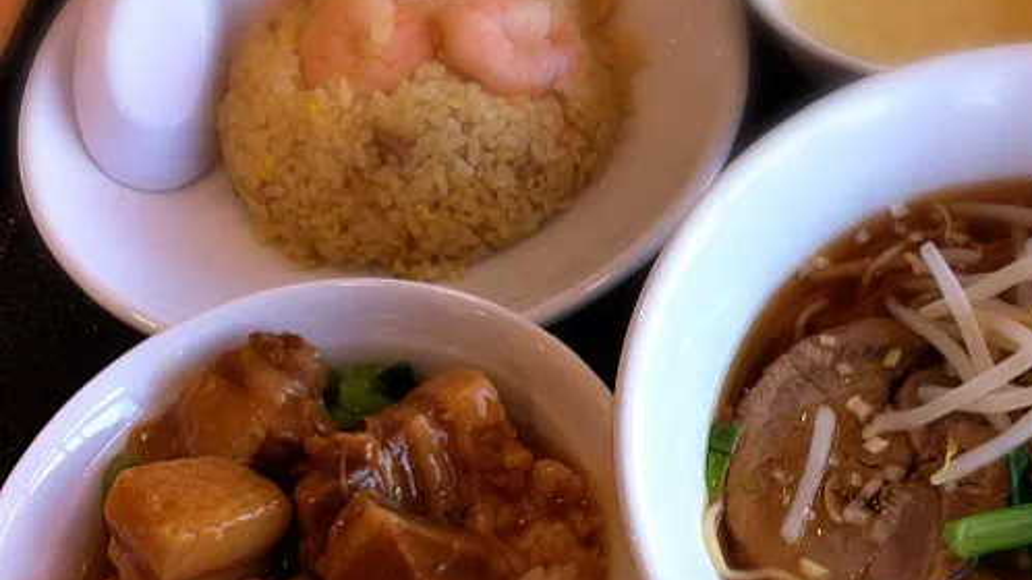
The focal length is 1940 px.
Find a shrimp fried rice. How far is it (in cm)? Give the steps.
Pixel: (409, 150)
Edges: (222, 146), (612, 150)
Size in pixels = sqrt((612 - 222)^2 + (150 - 146)^2) = 390 px
Actual size ≈ 10.6 cm
Distance from the camera = focal length * actual size / size in pixels = 1940 * 10.6 / 390 = 52.7 cm
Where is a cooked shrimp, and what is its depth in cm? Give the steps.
Pixel: (508, 40)
Edges: (438, 17), (577, 65)
Size in pixels = sqrt((577 - 438)^2 + (65 - 17)^2) = 147 px
Actual size ≈ 4.0 cm
Distance from the camera = focal length * actual size / size in pixels = 1940 * 4.0 / 147 = 52.8 cm
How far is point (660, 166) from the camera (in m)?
0.534
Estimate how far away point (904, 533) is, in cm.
40.7
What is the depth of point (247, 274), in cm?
52.3
